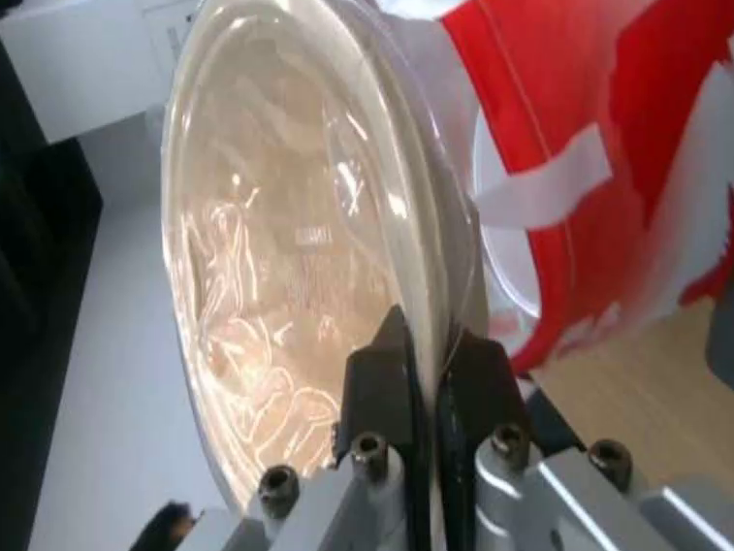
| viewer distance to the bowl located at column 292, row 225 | 8.2in |
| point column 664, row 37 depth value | 9.7in |
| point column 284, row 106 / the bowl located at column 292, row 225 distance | 1.6in |
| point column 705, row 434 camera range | 19.7in |
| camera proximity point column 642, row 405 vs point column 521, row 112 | point column 521, row 112 |
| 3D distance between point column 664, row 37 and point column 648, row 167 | 2.0in |
